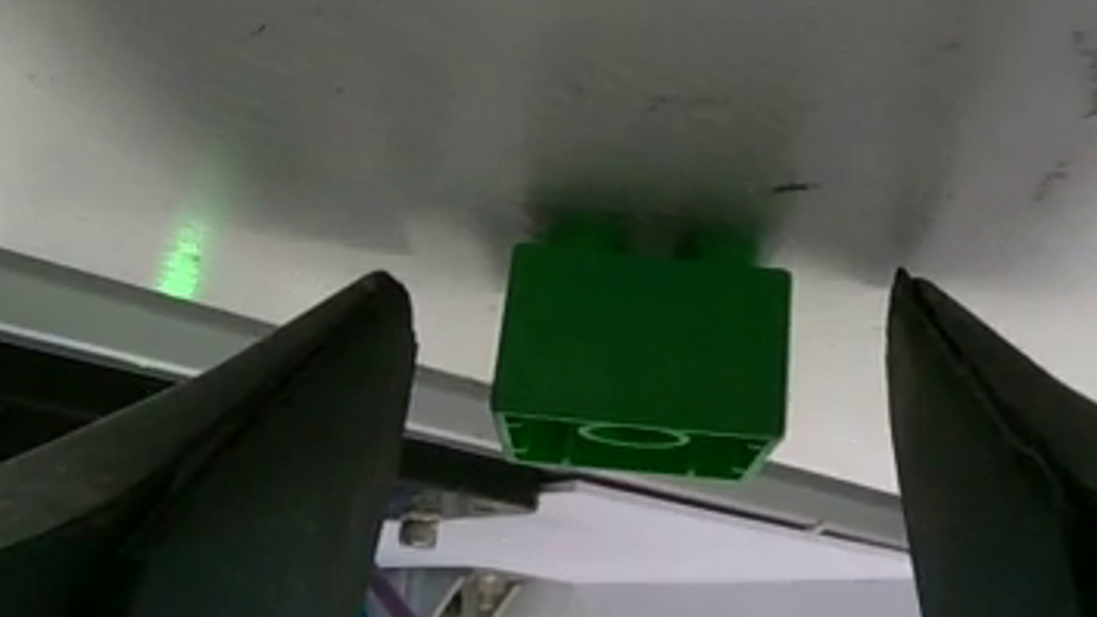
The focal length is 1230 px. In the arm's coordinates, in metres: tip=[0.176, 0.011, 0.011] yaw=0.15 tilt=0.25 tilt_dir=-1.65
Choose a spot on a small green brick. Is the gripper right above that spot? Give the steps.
Small green brick: at (640, 363)
Where the gripper would land: (647, 297)
Offset right in the image ≈ 0.000 m
Offset up in the image ≈ 0.011 m (measured parallel to the ground, though from here the point appears below the landing spot)
Image right, in the arm's axes = (cos(yaw), sin(yaw)) = (cos(0.15), sin(0.15)) = (0.989, 0.149)
Image up, in the arm's axes = (-sin(yaw), cos(yaw)) = (-0.149, 0.989)
Move = offset right * image right + offset up * image up = 0.000 * (0.989, 0.149) + 0.011 * (-0.149, 0.989) = (-0.002, 0.011) m
Target = tip + move = (0.176, 0.011) + (-0.002, 0.011) = (0.174, 0.022) m
Distance to move = sqrt((-0.002)^2 + 0.011^2) = 0.011 m
Lined up (within 0.02 m)? 0.011 < 0.02, so yes
